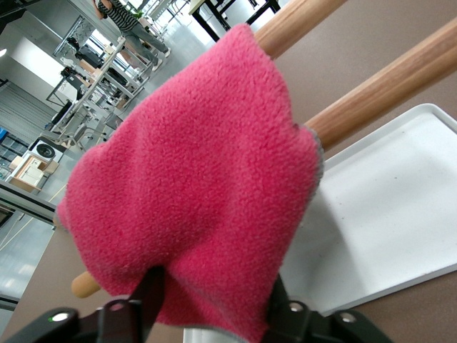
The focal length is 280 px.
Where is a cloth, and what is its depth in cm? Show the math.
Location: (211, 192)
Opposite edges: (135, 107), (274, 280)
Size in pixels = √((274 - 135)² + (280 - 107)²) = 222 px
Actual size ≈ 10.4 cm
Distance = focal length × actual size / size in pixels = 280 × 10.4 / 222 = 13.1 cm
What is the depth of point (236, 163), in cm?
10.7
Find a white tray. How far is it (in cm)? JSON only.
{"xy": [376, 235], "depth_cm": 17.2}
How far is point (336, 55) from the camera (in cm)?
30.8
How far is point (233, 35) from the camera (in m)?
0.11
